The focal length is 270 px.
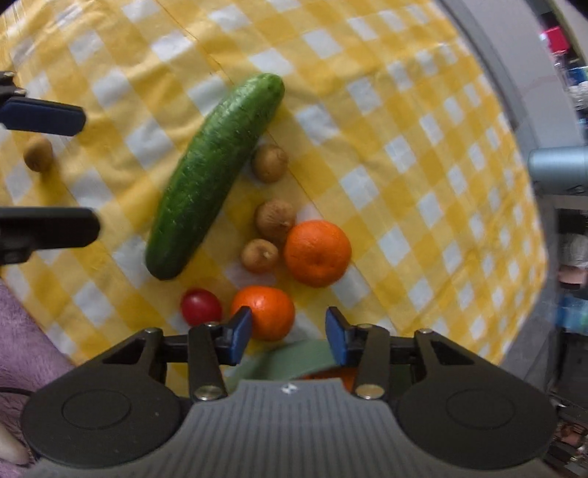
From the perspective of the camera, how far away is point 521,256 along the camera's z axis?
1.020ft

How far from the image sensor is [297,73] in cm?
19.0

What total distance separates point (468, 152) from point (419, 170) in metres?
0.09

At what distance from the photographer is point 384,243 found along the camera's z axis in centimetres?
23.0

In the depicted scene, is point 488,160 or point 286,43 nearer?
point 286,43

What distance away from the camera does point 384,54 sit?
210 millimetres

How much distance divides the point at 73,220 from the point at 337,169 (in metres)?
0.18

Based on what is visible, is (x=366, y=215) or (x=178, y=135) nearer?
(x=178, y=135)

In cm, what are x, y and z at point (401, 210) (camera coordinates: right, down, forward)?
(10.0, -3.3, 23.2)

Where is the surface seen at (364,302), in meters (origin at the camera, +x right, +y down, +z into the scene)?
(0.065, 0.048, 0.231)

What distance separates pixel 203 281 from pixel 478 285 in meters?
0.31

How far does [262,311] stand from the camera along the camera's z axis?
16.7cm

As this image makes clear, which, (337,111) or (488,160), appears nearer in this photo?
(337,111)

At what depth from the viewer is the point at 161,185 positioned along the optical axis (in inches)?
6.76

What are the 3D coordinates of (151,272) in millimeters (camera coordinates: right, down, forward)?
(-87, 16, 160)

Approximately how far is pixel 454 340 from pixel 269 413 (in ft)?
1.04

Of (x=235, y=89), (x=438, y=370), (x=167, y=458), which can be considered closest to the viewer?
(x=167, y=458)

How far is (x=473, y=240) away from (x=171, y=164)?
31.1 centimetres

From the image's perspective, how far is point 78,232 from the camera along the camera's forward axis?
84mm

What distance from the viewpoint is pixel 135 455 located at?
0.03m

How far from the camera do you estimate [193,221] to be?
154mm

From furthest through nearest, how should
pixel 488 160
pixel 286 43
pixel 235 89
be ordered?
pixel 488 160 → pixel 286 43 → pixel 235 89

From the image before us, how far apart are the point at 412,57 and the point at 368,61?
6.7 centimetres
